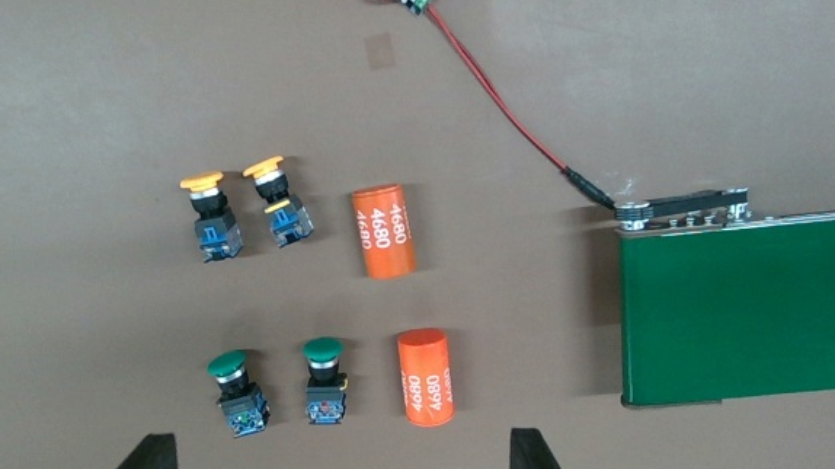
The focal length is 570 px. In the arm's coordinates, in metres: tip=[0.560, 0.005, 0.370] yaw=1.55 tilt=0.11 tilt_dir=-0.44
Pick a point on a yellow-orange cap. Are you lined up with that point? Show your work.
Yellow-orange cap: pixel (205, 181)
Spot straight below the gripper: (387, 231)
Error right in the image ≈ -0.161 m
Error up in the image ≈ 0.045 m
Image right, in the arm's axes = (cos(yaw), sin(yaw)) = (cos(1.55), sin(1.55)) = (0.021, 1.000)
Image up, in the arm's axes = (-sin(yaw), cos(yaw)) = (-1.000, 0.021)
Move = error right × image right + error up × image up = -0.161 × (0.021, 1.000) + 0.045 × (-1.000, 0.021) = (-0.048, -0.160) m
Goal = tip + move = (0.560, 0.005) + (-0.048, -0.160) = (0.512, -0.155) m
Distance to move = √((-0.048)² + (-0.160)²) = 0.167 m
Lined up (within 0.02 m)? 0.167 ≥ 0.02, so no
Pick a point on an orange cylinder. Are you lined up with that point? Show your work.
Orange cylinder: pixel (422, 348)
Spot straight below the gripper: (387, 231)
Error right in the image ≈ 0.030 m
Error up in the image ≈ -0.108 m
Image right, in the arm's axes = (cos(yaw), sin(yaw)) = (cos(1.55), sin(1.55)) = (0.021, 1.000)
Image up, in the arm's axes = (-sin(yaw), cos(yaw)) = (-1.000, 0.021)
Move = error right × image right + error up × image up = 0.030 × (0.021, 1.000) + (-0.108) × (-1.000, 0.021) = (0.109, 0.028) m
Goal = tip + move = (0.560, 0.005) + (0.109, 0.028) = (0.669, 0.033) m
Distance to move = √(0.109² + 0.028²) = 0.113 m
Lined up (within 0.02 m)? 0.113 ≥ 0.02, so no
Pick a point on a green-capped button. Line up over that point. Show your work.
Green-capped button: pixel (325, 348)
Spot straight below the gripper: (387, 231)
Error right in the image ≈ -0.063 m
Error up in the image ≈ -0.117 m
Image right, in the arm's axes = (cos(yaw), sin(yaw)) = (cos(1.55), sin(1.55)) = (0.021, 1.000)
Image up, in the arm's axes = (-sin(yaw), cos(yaw)) = (-1.000, 0.021)
Move = error right × image right + error up × image up = -0.063 × (0.021, 1.000) + (-0.117) × (-1.000, 0.021) = (0.116, -0.065) m
Goal = tip + move = (0.560, 0.005) + (0.116, -0.065) = (0.676, -0.060) m
Distance to move = √(0.116² + (-0.065)²) = 0.133 m
Lined up already (within 0.02 m)? 0.133 ≥ 0.02, so no
